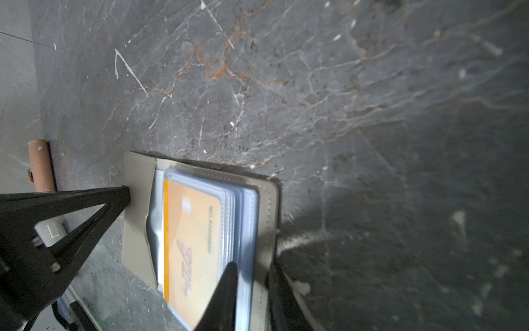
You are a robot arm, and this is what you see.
Say the move that gets the fingers lined up with the card at (194,229). Tell me briefly.
About 0.035 m to the left and 0.010 m up.
What distance separates the card at (194,229) from the camera? Tell me briefly.
Somewhere near 0.107 m.
Forward distance along the tool axis, fingertips to the tan-brown wallet at (41,167)? Tell me briefly.
Around 0.226 m forward.
How much lateral travel brings the tool tip in line with the tan-brown wallet at (41,167)? Reply in plain English.
Roughly 0.381 m to the left for the tan-brown wallet at (41,167).
Along the gripper's axis, how far is the grey cover at (137,218) ahead of the jaws? Tell me briefly.
0.068 m in the pointing direction.
hmm, the grey cover at (137,218)... left of my hand or right? Tell me briefly.
It's left for the grey cover at (137,218).
